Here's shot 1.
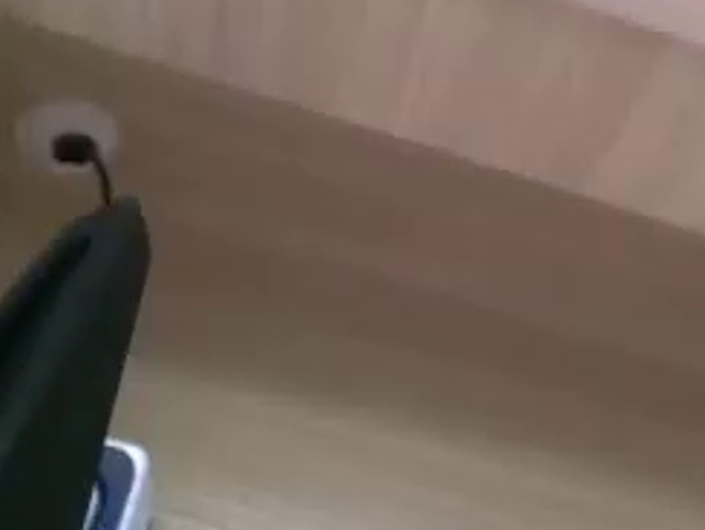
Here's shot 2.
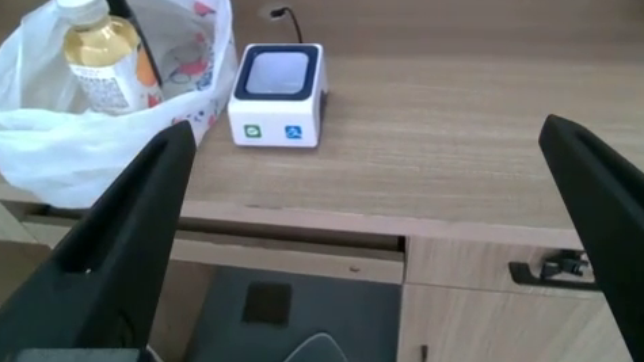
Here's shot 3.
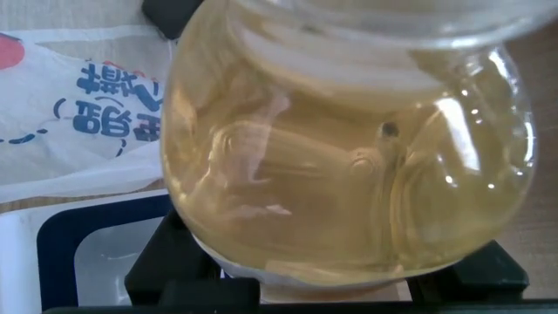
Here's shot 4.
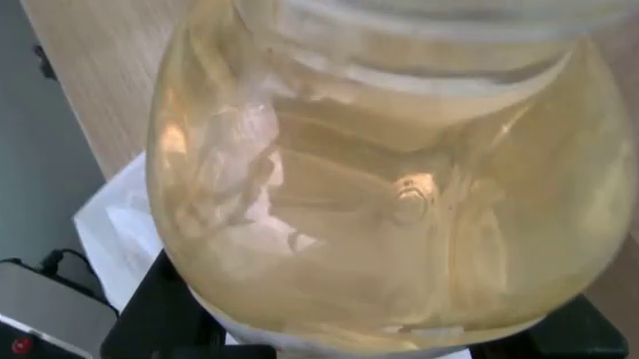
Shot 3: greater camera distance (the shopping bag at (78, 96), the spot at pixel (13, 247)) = the shopping bag at (78, 96)
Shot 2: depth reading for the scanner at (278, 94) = 0.47 m
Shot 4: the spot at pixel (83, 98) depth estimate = 0.35 m
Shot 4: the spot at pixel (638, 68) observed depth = 0.38 m
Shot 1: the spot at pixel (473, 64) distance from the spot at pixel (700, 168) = 0.16 m
